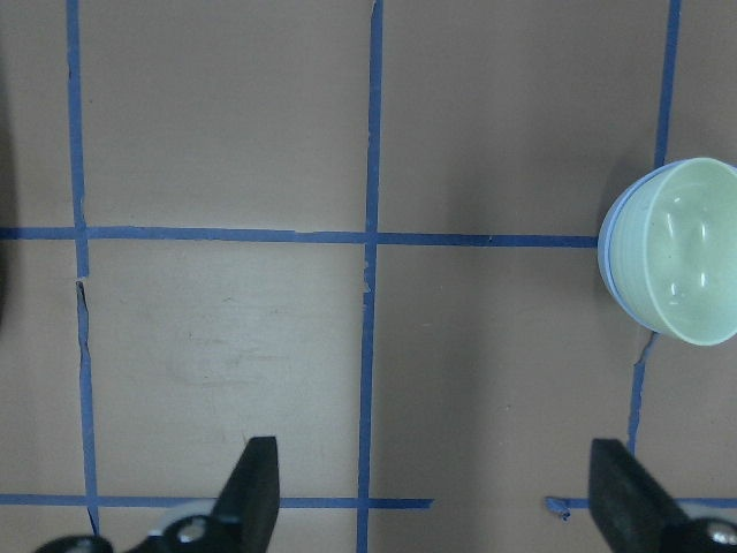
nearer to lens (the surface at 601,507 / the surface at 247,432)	the surface at 601,507
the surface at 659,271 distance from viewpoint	45 centimetres
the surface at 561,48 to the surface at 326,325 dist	31 centimetres
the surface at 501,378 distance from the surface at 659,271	16 centimetres
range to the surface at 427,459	49 centimetres
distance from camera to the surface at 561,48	44 centimetres
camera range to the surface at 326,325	47 centimetres
